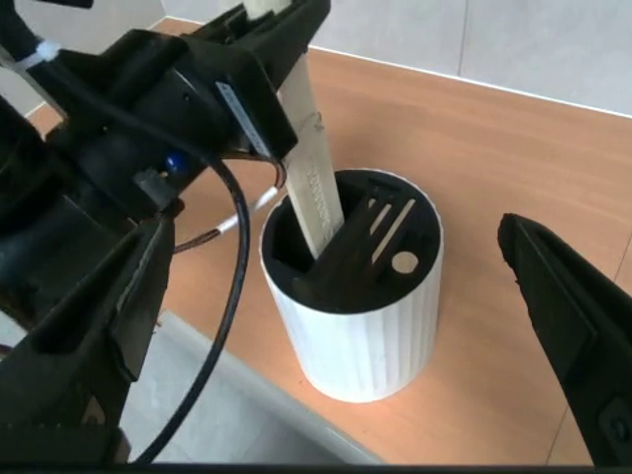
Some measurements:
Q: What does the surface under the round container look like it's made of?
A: Wood or a wood-look laminate
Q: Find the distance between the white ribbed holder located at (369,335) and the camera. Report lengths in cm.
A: 34.8
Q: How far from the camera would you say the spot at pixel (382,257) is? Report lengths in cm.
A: 35.2
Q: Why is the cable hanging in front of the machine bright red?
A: It isn't red; it's black.
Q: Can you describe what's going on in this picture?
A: Black robotic equipment with a dangling cable is holding a long pale strip whose end reaches into a round, ribbed white container with a black top. The container stands on an orange-brown surface with pale grey tiles around it. Dark gripper fingers show at the left and right edges.
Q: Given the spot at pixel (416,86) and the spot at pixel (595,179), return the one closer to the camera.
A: spot at pixel (595,179)
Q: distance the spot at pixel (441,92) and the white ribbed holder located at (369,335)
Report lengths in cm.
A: 57.7
